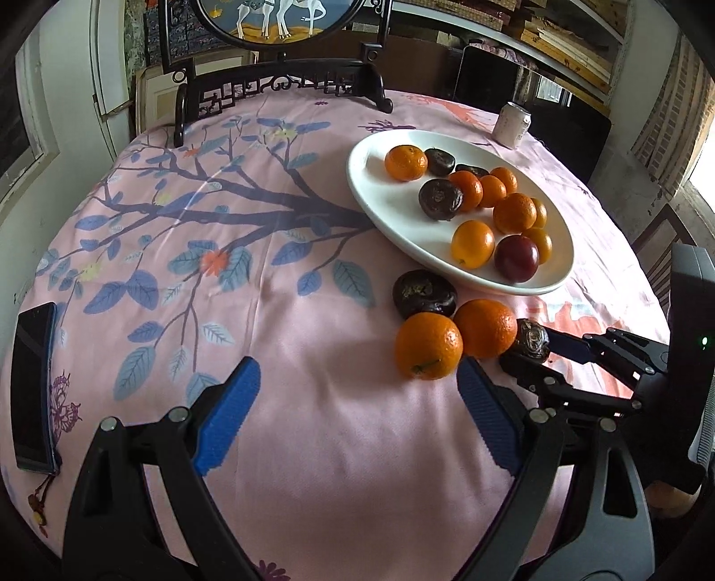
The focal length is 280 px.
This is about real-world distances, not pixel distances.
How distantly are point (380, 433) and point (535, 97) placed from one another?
2969 millimetres

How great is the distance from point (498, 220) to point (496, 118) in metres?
0.56

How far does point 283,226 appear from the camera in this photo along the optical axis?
0.23 metres

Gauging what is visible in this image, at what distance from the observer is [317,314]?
7.08 inches

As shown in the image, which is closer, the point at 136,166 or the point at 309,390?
the point at 309,390

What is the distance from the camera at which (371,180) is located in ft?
0.86

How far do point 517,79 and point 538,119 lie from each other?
626 mm

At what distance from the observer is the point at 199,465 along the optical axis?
55 mm

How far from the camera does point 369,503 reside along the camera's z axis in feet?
0.37

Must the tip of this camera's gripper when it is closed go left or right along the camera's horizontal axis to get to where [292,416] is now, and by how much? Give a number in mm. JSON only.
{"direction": "left", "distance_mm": 37}

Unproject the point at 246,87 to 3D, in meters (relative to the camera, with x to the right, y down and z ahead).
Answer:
(-0.193, -0.338, 0.356)

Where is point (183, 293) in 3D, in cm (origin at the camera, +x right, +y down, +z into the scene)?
(-12.9, 0.8, 17.4)

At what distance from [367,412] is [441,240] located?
156mm

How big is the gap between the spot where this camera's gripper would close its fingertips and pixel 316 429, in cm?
5.2

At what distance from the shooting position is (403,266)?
0.708ft

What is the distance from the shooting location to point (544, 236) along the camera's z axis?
21.0 cm

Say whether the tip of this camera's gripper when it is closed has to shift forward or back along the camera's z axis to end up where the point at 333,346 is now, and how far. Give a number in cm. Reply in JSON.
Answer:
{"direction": "forward", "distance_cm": 3.8}

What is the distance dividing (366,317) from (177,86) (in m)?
1.36

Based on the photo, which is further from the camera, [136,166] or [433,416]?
[136,166]

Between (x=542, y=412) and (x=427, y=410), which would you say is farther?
(x=427, y=410)

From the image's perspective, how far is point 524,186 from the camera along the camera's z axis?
295 millimetres

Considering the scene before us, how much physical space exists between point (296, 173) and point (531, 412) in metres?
0.29

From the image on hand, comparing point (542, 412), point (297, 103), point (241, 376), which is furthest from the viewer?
point (297, 103)

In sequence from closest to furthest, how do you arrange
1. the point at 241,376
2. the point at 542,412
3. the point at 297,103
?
the point at 542,412 < the point at 241,376 < the point at 297,103

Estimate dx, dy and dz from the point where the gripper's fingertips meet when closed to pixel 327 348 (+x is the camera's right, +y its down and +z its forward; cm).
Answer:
(-1.9, 0.5, 3.7)

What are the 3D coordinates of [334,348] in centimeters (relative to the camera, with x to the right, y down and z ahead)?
(-1.4, 4.0, 16.8)

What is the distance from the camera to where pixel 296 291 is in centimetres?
18.8
